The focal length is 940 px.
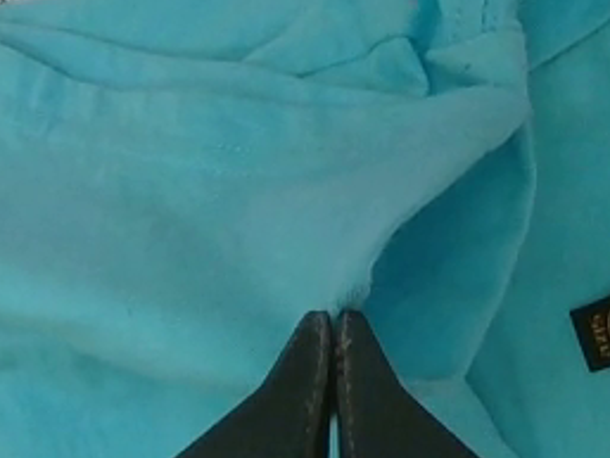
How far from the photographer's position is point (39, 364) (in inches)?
10.27

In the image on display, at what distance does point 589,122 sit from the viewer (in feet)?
0.730

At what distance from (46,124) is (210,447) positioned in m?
0.177

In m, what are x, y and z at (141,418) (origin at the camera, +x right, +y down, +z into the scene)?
(-0.043, 0.050, 0.251)

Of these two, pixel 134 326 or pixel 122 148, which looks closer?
pixel 134 326

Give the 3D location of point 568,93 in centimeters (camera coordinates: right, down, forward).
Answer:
(6.4, -3.3, 22.3)

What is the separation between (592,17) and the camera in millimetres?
216

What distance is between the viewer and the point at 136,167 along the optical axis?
0.240 meters

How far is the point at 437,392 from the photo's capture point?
8.74 inches

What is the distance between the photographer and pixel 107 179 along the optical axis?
240 mm

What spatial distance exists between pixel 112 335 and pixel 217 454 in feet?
0.437

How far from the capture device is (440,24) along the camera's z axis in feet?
0.703

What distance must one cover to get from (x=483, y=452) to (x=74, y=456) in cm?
11.3

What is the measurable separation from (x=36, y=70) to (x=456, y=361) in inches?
5.35

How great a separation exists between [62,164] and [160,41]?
0.041 m

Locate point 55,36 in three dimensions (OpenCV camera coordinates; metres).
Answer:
(-0.068, -0.052, 0.255)

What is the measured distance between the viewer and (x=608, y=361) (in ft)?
0.739

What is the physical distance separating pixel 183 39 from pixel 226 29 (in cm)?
1.2

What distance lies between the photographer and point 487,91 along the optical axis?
0.659 feet
